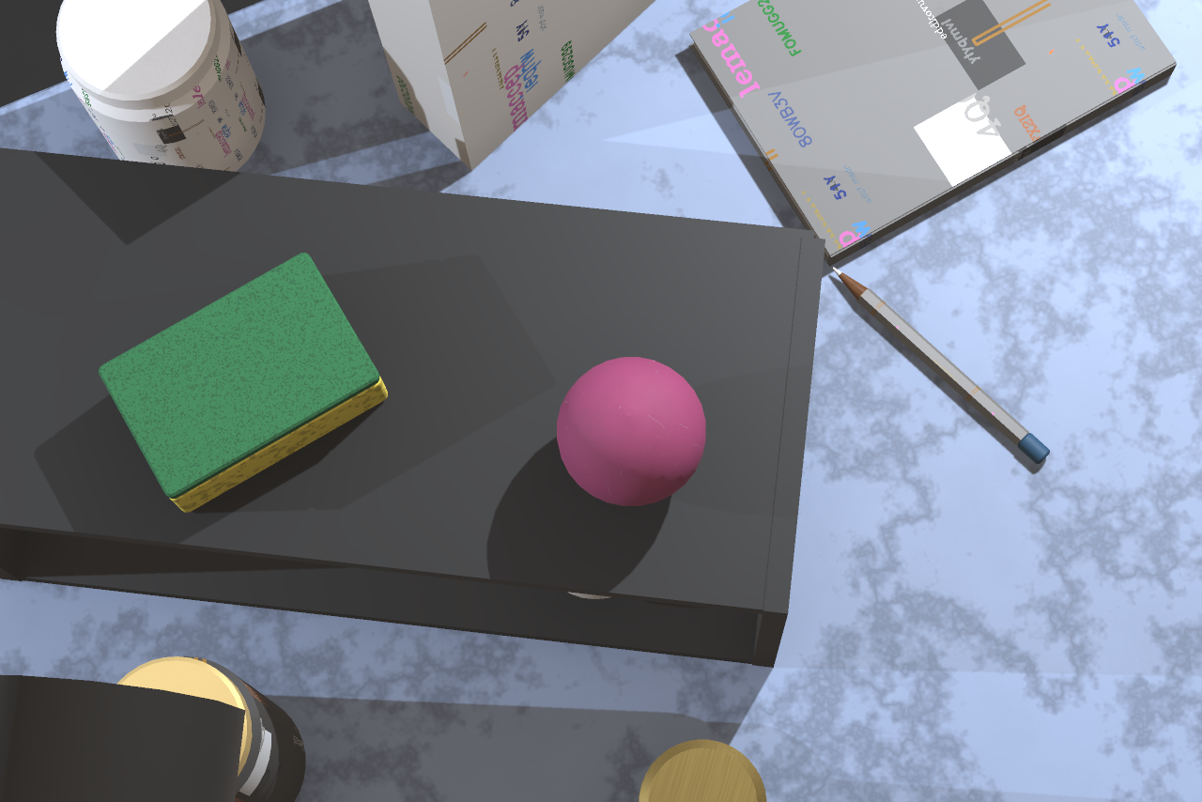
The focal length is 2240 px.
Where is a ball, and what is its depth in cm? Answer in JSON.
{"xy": [631, 431], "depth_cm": 88.2}
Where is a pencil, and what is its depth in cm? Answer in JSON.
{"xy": [947, 370], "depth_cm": 109.7}
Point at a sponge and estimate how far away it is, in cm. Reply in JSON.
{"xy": [243, 383], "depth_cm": 92.1}
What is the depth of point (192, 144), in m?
1.09
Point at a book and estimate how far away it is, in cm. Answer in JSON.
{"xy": [916, 95], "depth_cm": 112.8}
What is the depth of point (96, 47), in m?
1.04
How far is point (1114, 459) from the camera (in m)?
1.09
